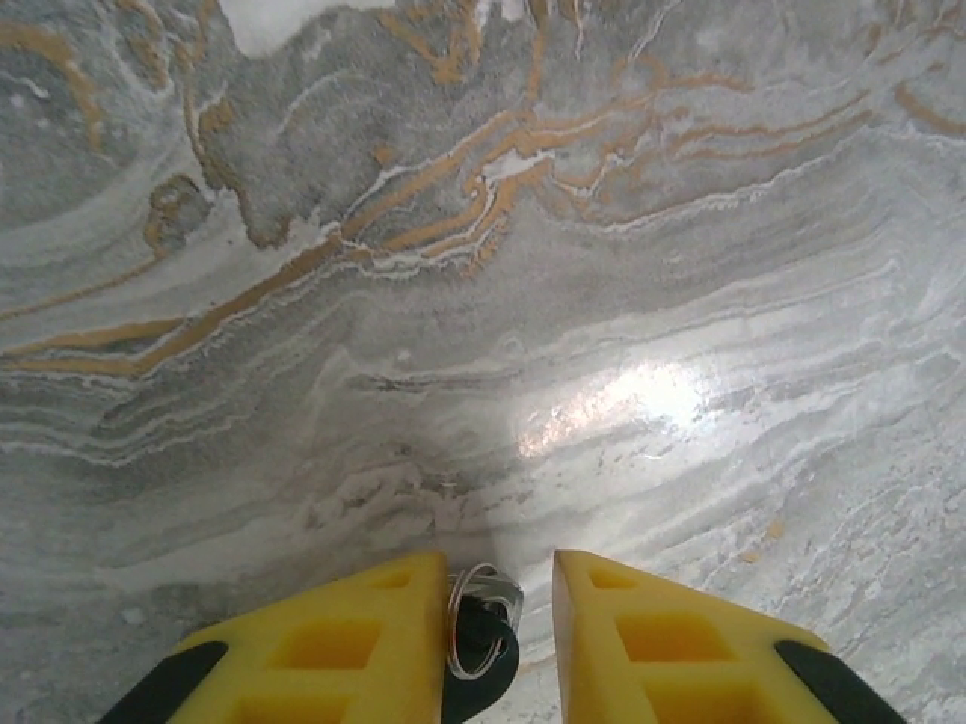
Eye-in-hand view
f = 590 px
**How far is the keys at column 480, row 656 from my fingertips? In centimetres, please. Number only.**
1.1

